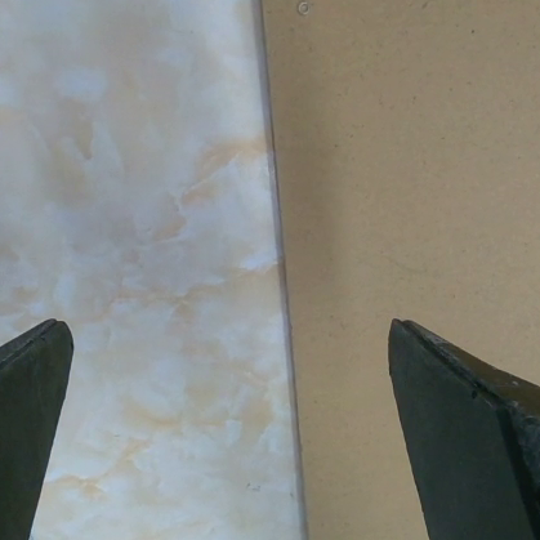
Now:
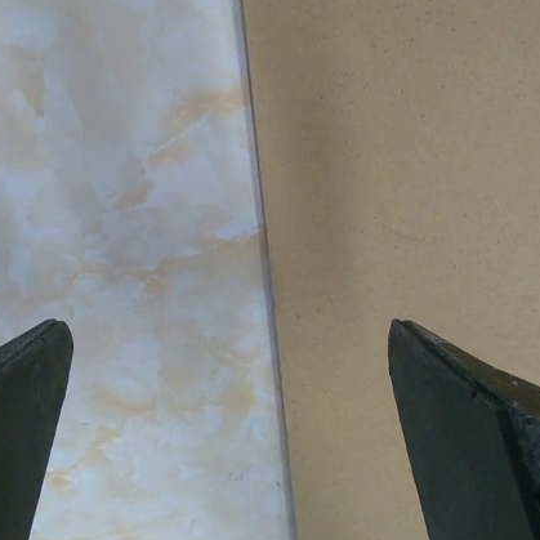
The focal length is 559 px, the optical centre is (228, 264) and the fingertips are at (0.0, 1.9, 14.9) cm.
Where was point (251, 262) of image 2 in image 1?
[271, 290]
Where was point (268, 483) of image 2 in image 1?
[283, 494]
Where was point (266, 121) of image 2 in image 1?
[286, 166]
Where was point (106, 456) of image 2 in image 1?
[134, 466]
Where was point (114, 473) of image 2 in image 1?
[141, 482]
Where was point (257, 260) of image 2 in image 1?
[276, 289]
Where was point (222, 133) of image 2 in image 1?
[247, 175]
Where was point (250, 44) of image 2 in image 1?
[273, 99]
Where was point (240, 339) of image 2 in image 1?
[259, 360]
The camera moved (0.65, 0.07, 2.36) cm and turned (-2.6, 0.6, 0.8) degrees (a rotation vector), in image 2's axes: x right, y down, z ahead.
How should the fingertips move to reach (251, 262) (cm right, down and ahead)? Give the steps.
Match in image 1: (271, 290)
Lens distortion: small
Without the rotation = (271, 290) rotated by (2.6, -0.6, -0.8) degrees = (265, 264)
Disparity in x = 265 - 251 = 14 px
Pixels from centre = 265 - 228 = 37 px
Depth = (focal length * move right - pixels from centre * move ahead) / disparity = (559 * 0.65 - 37 * 2.36) / 14 = (363.35 - 87.32) / 14 = 276.03 / 14 = 19.7 cm
Right of the camera = (x - centre x) * depth / focal length = (251 - 228) * 19.7 / 559 = 0.8 cm
Down from the camera = (y - centre y) * depth / focal length = (262 - 264) * 19.7 / 559 = -0.1 cm
From the fingertips = (right, down, depth) - fingertips = (0.8, -0.1, 19.7) - (0.0, 1.9, 14.9) = (0.8, -2.0, 4.8) cm
Would closing now pinch that exact spot? no
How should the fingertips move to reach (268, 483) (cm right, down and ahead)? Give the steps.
Match in image 1: (283, 494)
Lens distortion: small
Without the rotation = (283, 494) rotated by (2.6, -0.6, -0.8) degrees = (279, 464)
Disparity in y = 464 - 483 = -19 px
Pixels from centre = 464 - 264 = 200 px
Depth = (focal length * move down - pixels from centre * move ahead) / disparity = (559 * 0.07 - 200 * 2.36) / (-19) = (39.13 - 472) / (-19) = -432.87 / (-19) = 22.8 cm
Right of the camera = (x - centre x) * depth / focal length = (268 - 228) * 22.8 / 559 = 1.6 cm
Down from the camera = (y - centre y) * depth / focal length = (483 - 264) * 22.8 / 559 = 8.9 cm
From the fingertips = (right, down, depth) - fingertips = (1.6, 8.9, 22.8) - (0.0, 1.9, 14.9) = (1.6, 7.0, 7.9) cm
Would closing now pinch that exact spot? no
